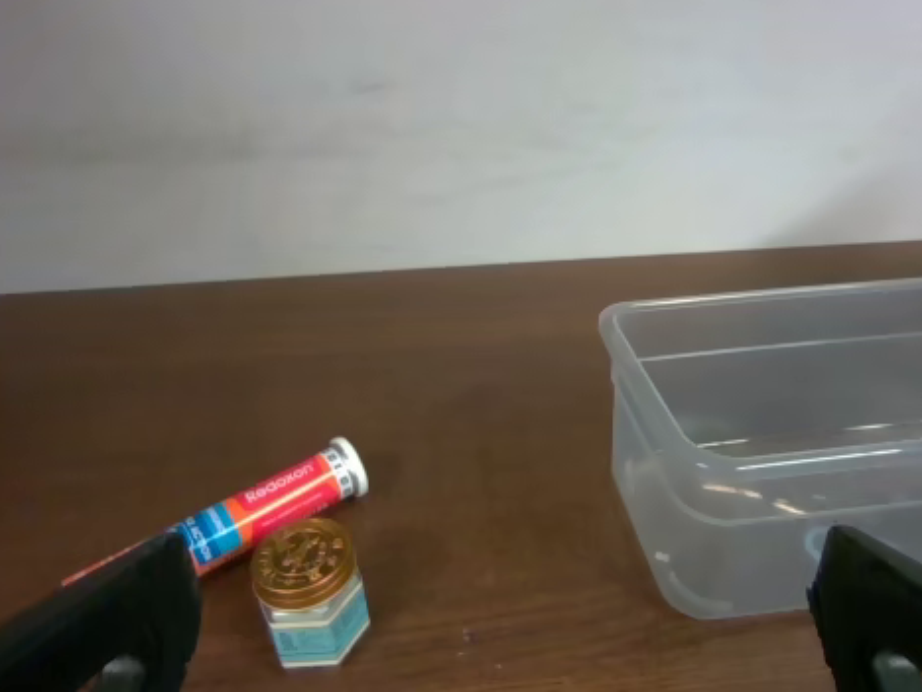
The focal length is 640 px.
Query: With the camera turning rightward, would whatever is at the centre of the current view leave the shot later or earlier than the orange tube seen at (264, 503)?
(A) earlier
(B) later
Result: (B)
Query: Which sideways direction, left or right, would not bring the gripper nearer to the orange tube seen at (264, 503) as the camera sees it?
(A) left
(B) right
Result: (B)
